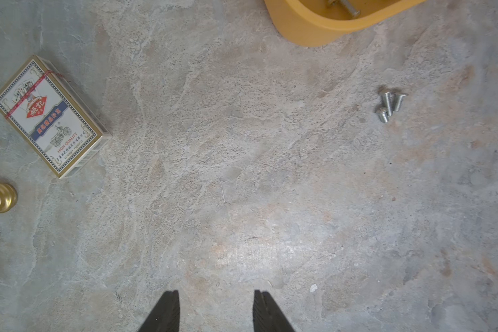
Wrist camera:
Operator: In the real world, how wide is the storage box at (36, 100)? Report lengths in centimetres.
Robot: 5.8 cm
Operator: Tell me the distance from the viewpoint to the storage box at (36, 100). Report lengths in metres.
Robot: 0.200 m
